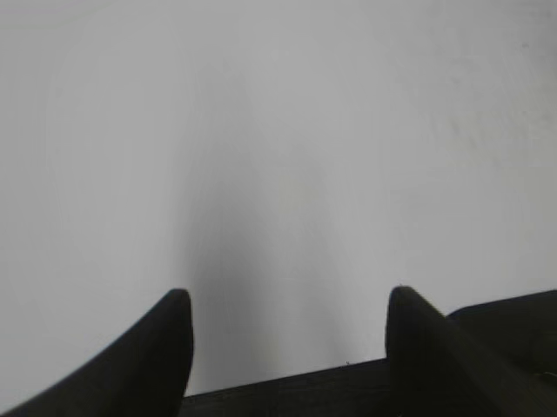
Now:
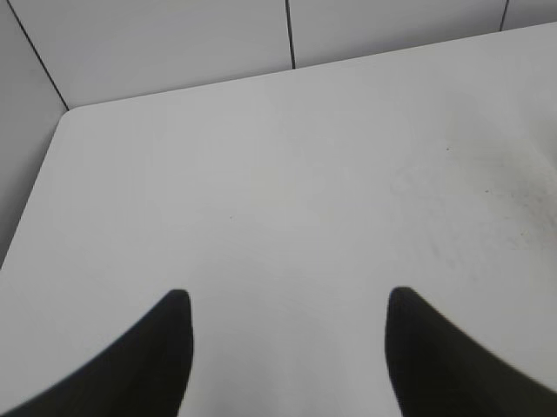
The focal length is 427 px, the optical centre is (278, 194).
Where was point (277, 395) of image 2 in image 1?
[275, 309]
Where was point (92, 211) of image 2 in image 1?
[40, 89]
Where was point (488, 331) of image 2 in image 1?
[503, 237]
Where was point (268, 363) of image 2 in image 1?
[264, 275]
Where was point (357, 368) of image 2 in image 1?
[359, 280]
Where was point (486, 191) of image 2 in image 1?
[522, 59]
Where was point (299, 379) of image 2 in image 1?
[298, 291]
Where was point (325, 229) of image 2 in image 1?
[325, 114]
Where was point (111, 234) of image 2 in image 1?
[69, 121]
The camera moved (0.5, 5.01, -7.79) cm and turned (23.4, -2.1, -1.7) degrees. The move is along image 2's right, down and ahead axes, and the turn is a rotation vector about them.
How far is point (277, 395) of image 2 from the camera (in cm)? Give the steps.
In image 1: (275, 309)
Lens distortion: small
Corrected for the turn = (275, 309) rotated by (-23.4, 2.1, 1.7) degrees = (285, 533)
Disparity in y = 533 - 395 = 138 px
Pixels from centre = 533 - 194 = 339 px
Depth = (focal length × move down - pixels from centre × move ahead) / disparity = (427 × 5.01 - 339 × (-7.79)) / 138 = (2139.27 - (-2640.81)) / 138 = 4780.08 / 138 = 34.6 cm
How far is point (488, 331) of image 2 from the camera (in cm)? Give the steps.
In image 1: (503, 237)
Lens distortion: small
Corrected for the turn = (503, 237) rotated by (-23.4, 2.1, 1.7) degrees = (554, 444)
Disparity in y = 444 - 331 = 113 px
Pixels from centre = 444 - 194 = 250 px
Depth = (focal length × move down - pixels from centre × move ahead) / disparity = (427 × 5.01 - 250 × (-7.79)) / 113 = (2139.27 - (-1947.5)) / 113 = 4086.77 / 113 = 36.2 cm
